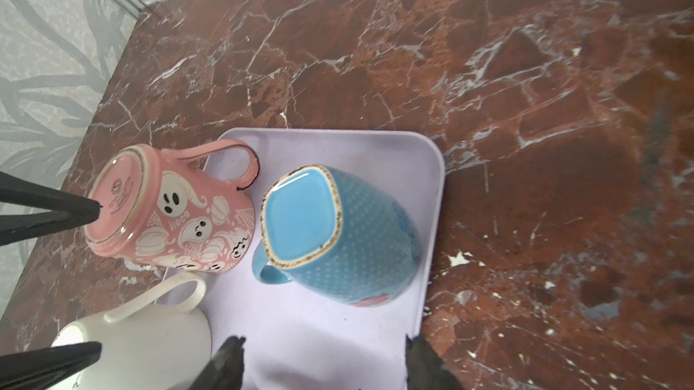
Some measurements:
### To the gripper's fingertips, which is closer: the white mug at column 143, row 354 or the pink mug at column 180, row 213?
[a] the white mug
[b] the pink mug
b

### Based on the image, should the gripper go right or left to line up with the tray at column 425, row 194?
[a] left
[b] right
b

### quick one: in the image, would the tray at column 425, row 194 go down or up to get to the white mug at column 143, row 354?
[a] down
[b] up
a

